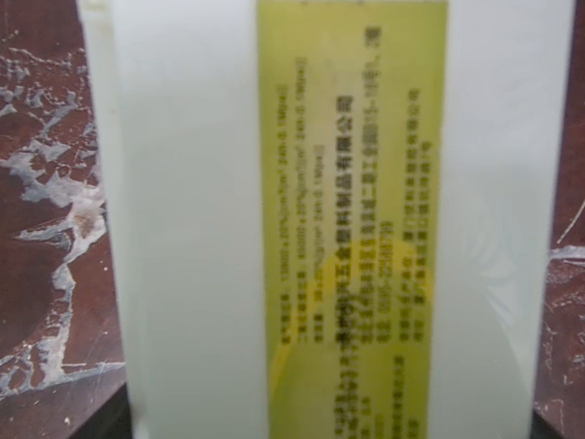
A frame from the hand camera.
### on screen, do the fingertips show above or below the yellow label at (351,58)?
Below

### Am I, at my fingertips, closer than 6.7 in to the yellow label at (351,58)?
Yes

